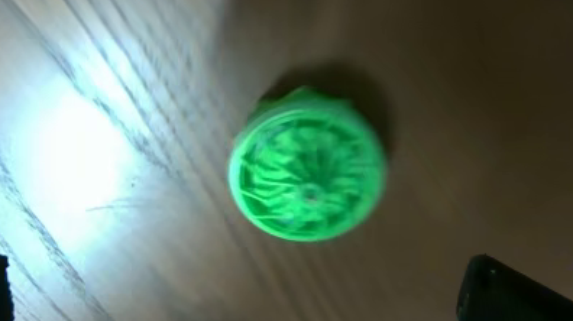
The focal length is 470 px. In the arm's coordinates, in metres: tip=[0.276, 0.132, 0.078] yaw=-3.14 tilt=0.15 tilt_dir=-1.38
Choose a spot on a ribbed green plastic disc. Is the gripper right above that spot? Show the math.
Ribbed green plastic disc: pixel (306, 174)
Going straight down, the gripper lands at: (231, 157)
Offset right in the image ≈ 0.026 m
Offset up in the image ≈ -0.005 m
Image right, in the arm's axes = (cos(yaw), sin(yaw)) = (cos(-3.14), sin(-3.14)) = (-1.000, -0.002)
Image up, in the arm's axes = (-sin(yaw), cos(yaw)) = (0.002, -1.000)
Move = offset right × image right + offset up × image up = 0.026 × (-1.000, -0.002) + (-0.005) × (0.002, -1.000) = (-0.026, 0.005) m
Target = tip + move = (0.276, 0.132) + (-0.026, 0.005) = (0.250, 0.137) m
Length of the move = √((-0.026)² + 0.005²) = 0.026 m
Lined up (within 0.02 m)? 0.026 ≥ 0.02, so no
